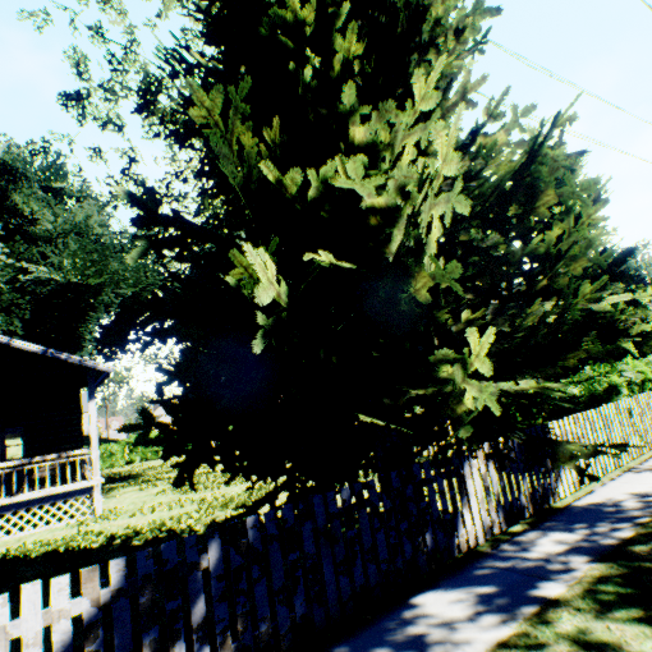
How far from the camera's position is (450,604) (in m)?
4.07

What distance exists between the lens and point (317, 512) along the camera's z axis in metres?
4.33

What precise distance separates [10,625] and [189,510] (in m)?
8.91

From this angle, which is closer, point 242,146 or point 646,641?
point 646,641

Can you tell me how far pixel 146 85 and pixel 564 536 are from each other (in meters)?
19.7

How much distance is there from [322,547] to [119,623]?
1.93 m

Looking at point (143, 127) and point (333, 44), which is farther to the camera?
point (143, 127)

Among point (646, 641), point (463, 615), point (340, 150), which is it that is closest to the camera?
point (646, 641)

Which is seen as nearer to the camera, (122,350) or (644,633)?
(644,633)

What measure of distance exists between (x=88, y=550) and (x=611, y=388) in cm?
1222

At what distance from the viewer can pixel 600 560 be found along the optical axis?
447 cm

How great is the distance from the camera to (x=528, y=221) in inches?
182

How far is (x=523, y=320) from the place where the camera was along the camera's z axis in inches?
182

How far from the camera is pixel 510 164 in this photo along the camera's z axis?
470 centimetres

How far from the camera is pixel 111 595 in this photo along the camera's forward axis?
317 centimetres

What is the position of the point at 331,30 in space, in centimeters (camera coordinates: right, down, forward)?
(7, -382, 533)

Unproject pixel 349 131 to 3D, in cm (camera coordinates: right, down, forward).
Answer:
(30, -247, 523)

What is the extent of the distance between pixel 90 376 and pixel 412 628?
41.8 ft

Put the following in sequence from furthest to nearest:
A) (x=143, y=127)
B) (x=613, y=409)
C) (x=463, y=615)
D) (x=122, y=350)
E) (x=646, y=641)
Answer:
(x=122, y=350) → (x=143, y=127) → (x=613, y=409) → (x=463, y=615) → (x=646, y=641)

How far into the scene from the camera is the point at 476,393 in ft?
12.0

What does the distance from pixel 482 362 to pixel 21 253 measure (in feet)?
123

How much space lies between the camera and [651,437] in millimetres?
9568

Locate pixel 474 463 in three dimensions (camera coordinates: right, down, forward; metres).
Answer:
(2.16, 1.99, 5.91)
